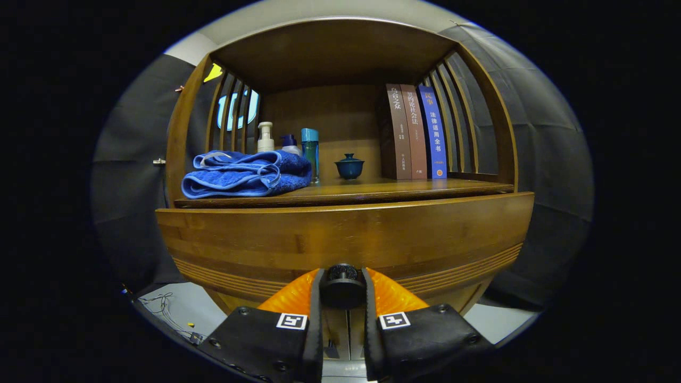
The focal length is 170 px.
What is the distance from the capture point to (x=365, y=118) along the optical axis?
1.606ft

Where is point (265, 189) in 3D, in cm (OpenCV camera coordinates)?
(-9.2, -1.2, 18.6)

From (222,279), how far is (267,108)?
1.906 feet

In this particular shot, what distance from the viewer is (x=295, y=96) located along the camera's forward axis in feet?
1.552

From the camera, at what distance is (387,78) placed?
418mm

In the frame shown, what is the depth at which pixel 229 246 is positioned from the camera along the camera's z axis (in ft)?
0.473

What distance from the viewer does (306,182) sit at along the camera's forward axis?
0.296 m

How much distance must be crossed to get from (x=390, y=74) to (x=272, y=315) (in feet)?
2.044

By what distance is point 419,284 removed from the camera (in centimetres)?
15.3

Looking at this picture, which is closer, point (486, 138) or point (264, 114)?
point (264, 114)

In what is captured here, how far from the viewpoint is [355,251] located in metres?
0.148

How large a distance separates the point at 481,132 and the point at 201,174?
3.355 ft

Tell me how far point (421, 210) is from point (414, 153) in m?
0.255

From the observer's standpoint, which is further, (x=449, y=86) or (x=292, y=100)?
(x=292, y=100)

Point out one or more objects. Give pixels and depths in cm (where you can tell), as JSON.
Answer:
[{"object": "countertop", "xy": [404, 189]}, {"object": "small dark-capped bottle", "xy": [290, 143], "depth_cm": 39.9}, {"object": "white pump bottle", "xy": [265, 137], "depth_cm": 37.8}, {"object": "teal bottle", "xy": [309, 151], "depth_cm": 37.7}, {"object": "lidded teal cup", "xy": [349, 167], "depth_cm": 40.2}, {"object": "round dark knob", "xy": [342, 286], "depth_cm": 11.2}]

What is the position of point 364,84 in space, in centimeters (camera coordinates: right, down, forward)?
(6.4, -44.3, 46.5)

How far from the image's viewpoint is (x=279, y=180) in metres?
0.187

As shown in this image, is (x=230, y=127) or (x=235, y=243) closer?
(x=235, y=243)
